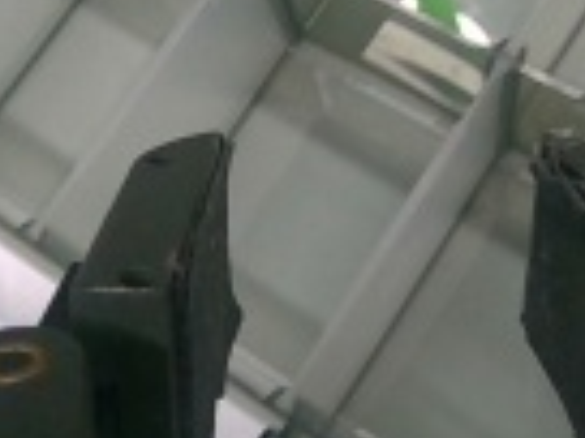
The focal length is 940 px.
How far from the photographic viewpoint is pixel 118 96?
0.648 feet

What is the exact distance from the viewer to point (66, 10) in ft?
0.672

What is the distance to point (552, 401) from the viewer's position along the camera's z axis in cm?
16.7

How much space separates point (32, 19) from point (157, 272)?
5.33 inches

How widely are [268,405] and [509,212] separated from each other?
0.068 m

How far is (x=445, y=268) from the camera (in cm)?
17.6

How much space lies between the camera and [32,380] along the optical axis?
0.231 feet

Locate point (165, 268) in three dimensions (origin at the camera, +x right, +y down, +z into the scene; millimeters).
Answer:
(-10, 4, 77)

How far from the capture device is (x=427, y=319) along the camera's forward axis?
0.174m

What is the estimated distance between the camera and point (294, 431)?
0.133m

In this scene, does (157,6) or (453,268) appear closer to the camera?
(453,268)

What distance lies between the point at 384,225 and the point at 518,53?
49 millimetres

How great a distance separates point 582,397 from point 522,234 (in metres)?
0.093

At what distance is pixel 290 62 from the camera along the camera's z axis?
19.2 cm

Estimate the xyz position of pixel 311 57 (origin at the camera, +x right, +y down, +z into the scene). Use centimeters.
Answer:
(0.4, -3.3, 19.1)

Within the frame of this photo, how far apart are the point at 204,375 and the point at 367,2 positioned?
0.089m

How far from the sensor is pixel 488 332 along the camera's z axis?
0.172 meters

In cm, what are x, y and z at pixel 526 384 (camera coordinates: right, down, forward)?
(4.2, 3.0, 16.8)
